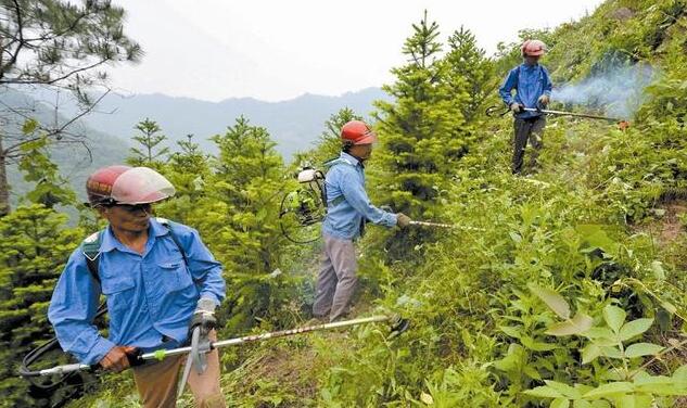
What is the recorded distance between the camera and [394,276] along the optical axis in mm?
6094

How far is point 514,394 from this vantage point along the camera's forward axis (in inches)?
107

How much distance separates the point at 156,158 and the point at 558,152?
796cm

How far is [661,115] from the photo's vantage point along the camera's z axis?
19.5 ft

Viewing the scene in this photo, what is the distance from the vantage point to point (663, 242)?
4008 millimetres

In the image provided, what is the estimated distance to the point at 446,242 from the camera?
5.67 meters

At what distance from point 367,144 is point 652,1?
10.2 metres

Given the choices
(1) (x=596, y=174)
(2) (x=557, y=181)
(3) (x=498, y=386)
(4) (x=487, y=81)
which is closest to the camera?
(3) (x=498, y=386)

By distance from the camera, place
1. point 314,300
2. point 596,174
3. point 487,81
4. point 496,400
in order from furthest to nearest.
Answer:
point 487,81, point 314,300, point 596,174, point 496,400

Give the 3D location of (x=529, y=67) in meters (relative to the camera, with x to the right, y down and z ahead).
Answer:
(3.23, -2.37, 7.64)

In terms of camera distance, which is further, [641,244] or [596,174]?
[596,174]

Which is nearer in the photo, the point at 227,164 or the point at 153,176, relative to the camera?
the point at 153,176

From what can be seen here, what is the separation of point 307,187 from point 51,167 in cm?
420

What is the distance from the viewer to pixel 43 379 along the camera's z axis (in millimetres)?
5723

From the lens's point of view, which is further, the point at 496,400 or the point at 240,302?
the point at 240,302

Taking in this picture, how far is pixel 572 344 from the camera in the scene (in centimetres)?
277

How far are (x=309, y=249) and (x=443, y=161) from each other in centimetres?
388

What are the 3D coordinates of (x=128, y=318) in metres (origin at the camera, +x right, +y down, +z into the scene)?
(-1.71, 0.91, 3.50)

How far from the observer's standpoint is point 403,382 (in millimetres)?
3463

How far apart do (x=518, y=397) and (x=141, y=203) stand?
116 inches

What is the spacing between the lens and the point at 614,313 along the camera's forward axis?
5.96 feet

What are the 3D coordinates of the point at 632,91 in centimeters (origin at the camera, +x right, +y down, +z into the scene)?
(560, -218, 851)

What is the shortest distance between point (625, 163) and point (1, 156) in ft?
36.5
